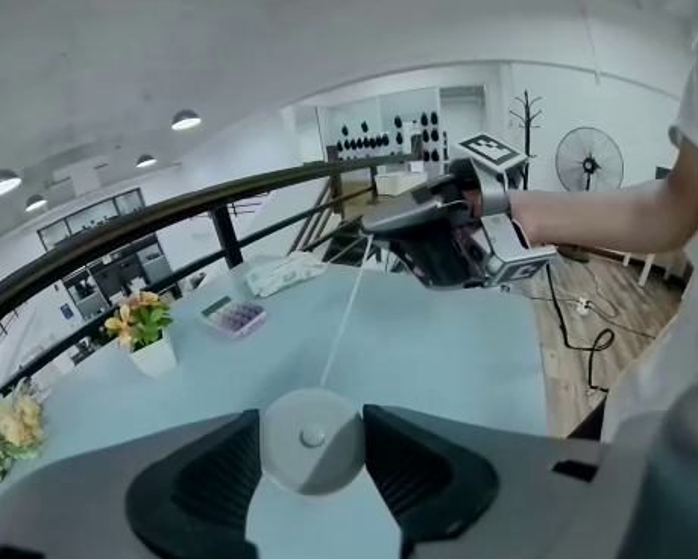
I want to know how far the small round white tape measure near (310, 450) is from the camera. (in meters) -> 0.08 m
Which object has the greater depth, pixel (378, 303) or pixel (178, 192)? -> Pixel (178, 192)
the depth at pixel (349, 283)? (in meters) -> 0.54 m
